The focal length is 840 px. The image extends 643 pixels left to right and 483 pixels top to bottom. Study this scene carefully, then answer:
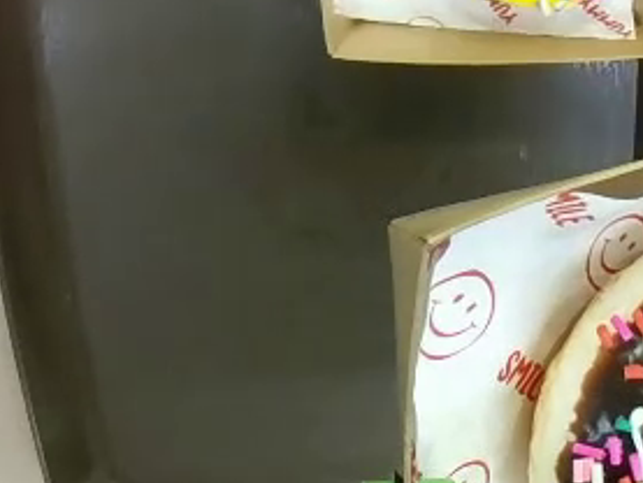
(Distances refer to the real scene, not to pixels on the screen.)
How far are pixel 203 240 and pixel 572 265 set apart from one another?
220 millimetres

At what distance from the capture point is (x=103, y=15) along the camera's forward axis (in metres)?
0.328

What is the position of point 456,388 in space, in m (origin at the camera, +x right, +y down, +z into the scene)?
(0.026, 0.028, 0.158)

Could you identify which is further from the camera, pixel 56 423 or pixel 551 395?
pixel 56 423

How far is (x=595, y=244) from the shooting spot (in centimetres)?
16.0

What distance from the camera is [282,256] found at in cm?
35.6

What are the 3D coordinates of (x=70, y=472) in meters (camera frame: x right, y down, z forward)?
(-0.124, 0.111, 0.388)

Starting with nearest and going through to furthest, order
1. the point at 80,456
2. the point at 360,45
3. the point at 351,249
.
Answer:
the point at 360,45 → the point at 351,249 → the point at 80,456

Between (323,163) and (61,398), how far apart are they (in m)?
0.167

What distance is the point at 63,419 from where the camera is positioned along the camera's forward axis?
1.257 ft

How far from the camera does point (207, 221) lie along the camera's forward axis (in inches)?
13.92

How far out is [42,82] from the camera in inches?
13.34

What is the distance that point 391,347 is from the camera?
366 mm

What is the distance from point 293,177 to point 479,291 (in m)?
0.200

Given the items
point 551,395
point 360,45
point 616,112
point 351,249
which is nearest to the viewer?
point 551,395

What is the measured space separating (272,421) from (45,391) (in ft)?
0.352

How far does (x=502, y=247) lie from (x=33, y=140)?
254 mm

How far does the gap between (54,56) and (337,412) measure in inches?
7.90

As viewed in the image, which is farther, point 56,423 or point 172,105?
point 56,423

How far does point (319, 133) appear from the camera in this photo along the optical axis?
0.337m

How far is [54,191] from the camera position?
354 mm

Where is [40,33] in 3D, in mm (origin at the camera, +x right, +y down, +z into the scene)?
(-118, -87, 332)
